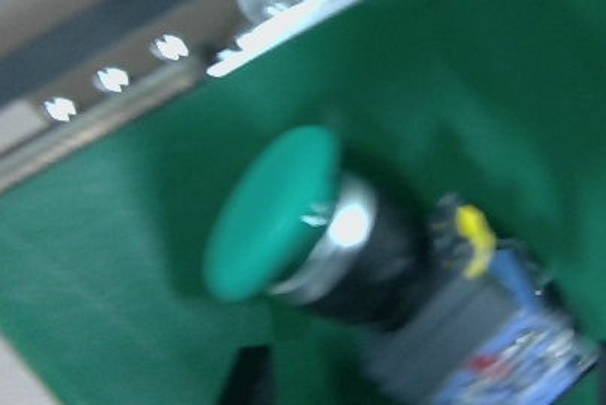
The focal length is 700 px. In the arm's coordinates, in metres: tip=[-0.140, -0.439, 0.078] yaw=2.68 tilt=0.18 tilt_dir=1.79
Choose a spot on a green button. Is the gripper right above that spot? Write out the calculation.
Green button: at (271, 222)
Going straight down, the gripper lands at: (431, 373)
Offset right in the picture ≈ -0.035 m
Offset up in the picture ≈ 0.041 m
Picture right, in the arm's axes = (cos(yaw), sin(yaw)) = (cos(2.68), sin(2.68)) = (-0.895, 0.445)
Picture up, in the arm's axes = (-sin(yaw), cos(yaw)) = (-0.445, -0.895)
Move = offset right × picture right + offset up × picture up = -0.035 × (-0.895, 0.445) + 0.041 × (-0.445, -0.895) = (0.013, -0.052) m
Target = tip + move = (-0.140, -0.439) + (0.013, -0.052) = (-0.127, -0.491) m
Distance to move = √(0.013² + (-0.052)²) = 0.054 m
Lined up (within 0.02 m)? 0.054 ≥ 0.02, so no
